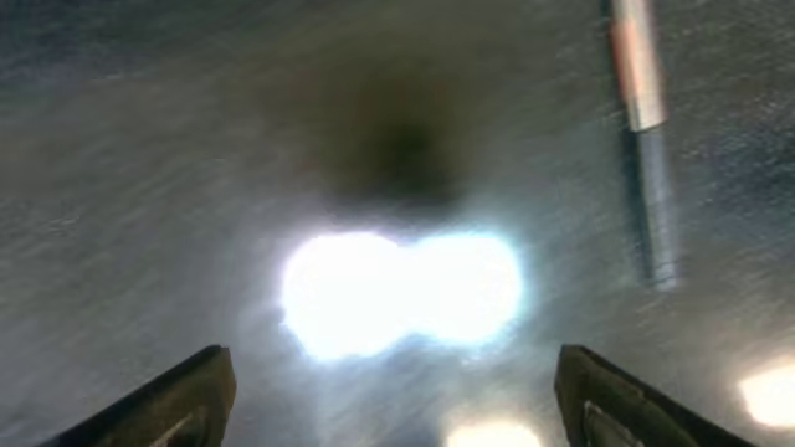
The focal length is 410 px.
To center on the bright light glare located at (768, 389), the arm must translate right.
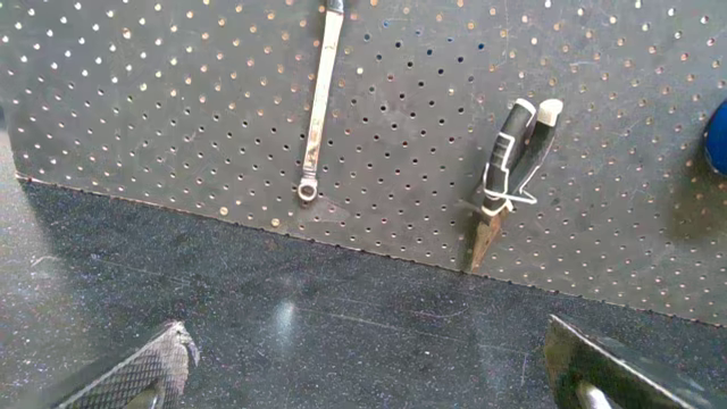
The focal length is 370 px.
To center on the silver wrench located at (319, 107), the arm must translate left.
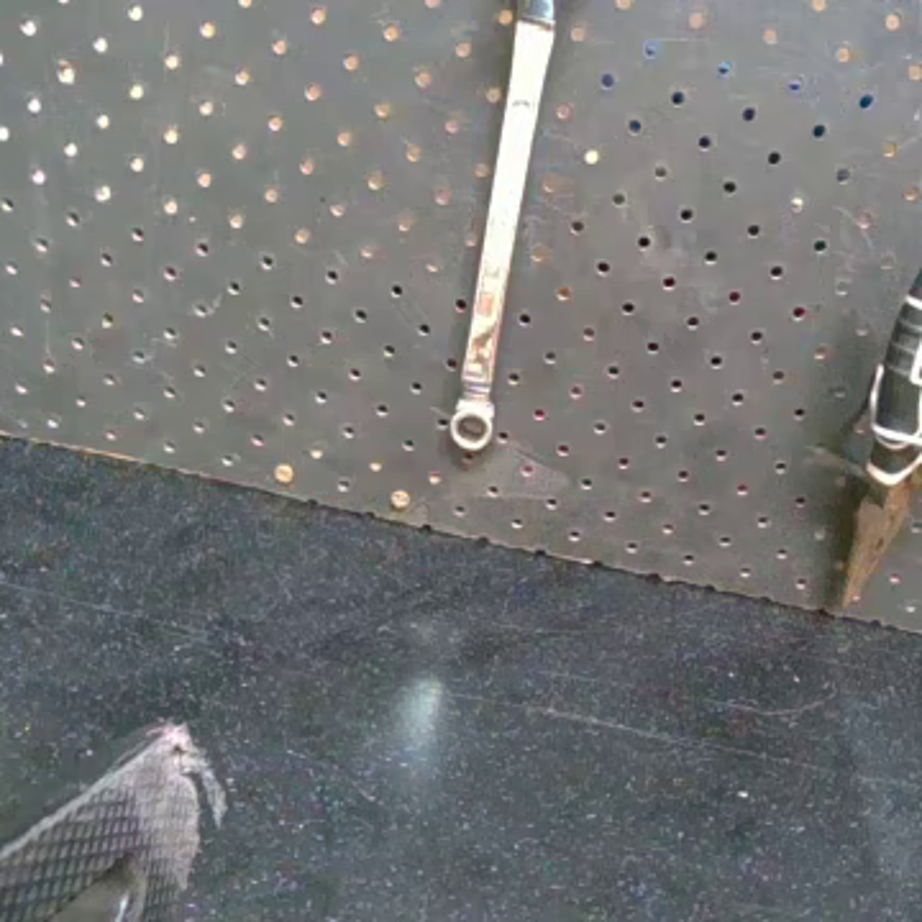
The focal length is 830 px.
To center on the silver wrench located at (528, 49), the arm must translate left.
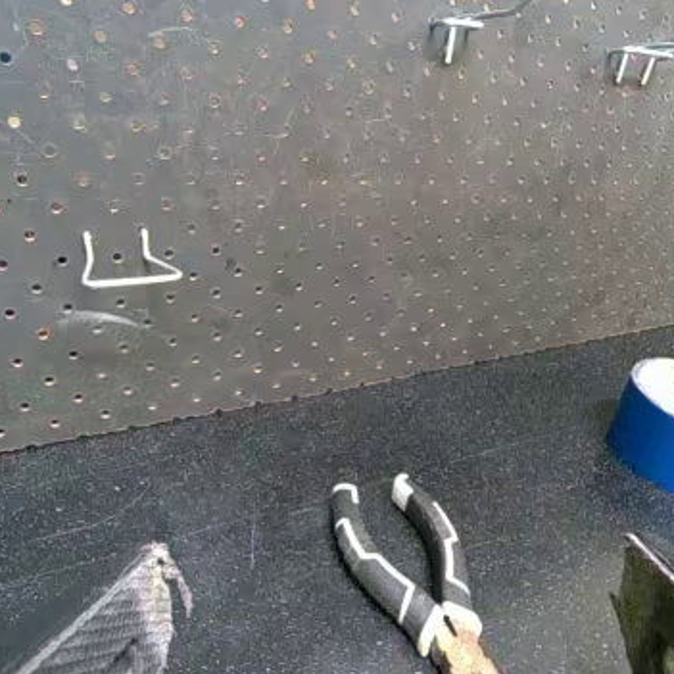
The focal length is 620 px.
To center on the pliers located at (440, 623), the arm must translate right.
